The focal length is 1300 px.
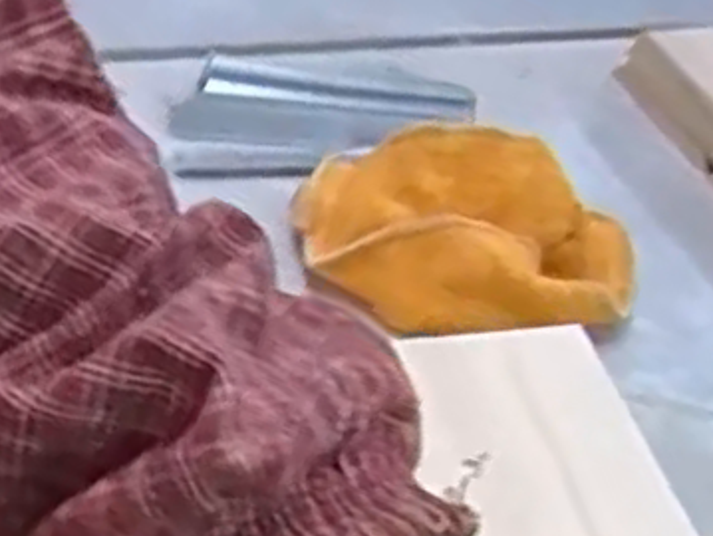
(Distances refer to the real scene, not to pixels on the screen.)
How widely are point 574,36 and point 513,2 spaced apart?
48 millimetres

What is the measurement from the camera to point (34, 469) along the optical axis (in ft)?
0.718

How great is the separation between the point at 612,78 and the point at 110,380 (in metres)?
0.470

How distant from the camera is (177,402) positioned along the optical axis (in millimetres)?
207

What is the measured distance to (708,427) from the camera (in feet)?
1.443

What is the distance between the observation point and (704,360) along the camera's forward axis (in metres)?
0.464

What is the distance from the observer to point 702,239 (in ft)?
1.785

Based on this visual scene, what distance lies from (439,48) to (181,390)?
473 millimetres

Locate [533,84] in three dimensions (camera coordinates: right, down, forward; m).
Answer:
(0.086, -0.089, 0.647)

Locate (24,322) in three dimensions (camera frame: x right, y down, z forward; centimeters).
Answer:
(-5.8, 1.0, 22.7)

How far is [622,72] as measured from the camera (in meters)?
0.632

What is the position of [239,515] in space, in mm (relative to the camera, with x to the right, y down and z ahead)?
(-19, 40, 209)

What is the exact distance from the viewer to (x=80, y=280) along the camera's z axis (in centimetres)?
22.6

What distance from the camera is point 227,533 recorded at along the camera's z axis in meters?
0.209

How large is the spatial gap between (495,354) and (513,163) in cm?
15.1

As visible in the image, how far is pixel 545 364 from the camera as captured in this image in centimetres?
34.6

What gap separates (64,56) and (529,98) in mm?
412
